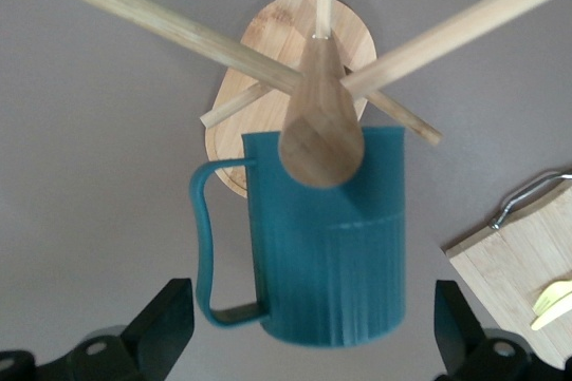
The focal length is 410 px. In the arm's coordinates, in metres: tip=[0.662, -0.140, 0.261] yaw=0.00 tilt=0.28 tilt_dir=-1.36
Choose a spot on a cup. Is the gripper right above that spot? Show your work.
Cup: at (330, 249)
Spot straight below the gripper: (313, 298)
Gap right in the picture ~ 0.007 m
Gap up in the picture ~ 0.020 m
Picture right, in the arm's axes = (cos(yaw), sin(yaw)) = (cos(0.00), sin(0.00)) = (1.000, 0.000)
Picture up, in the arm's axes = (-sin(yaw), cos(yaw)) = (0.000, 1.000)
Move = gap right * picture right + gap up * picture up = 0.007 * (1.000, 0.000) + 0.020 * (0.000, 1.000) = (0.007, 0.020) m
New position = tip + move = (0.662, -0.140) + (0.007, 0.020) = (0.669, -0.120) m
Distance to move = sqrt(0.007**2 + 0.020**2) = 0.021 m
Lined up (within 0.02 m)? 0.021 >= 0.02, so no
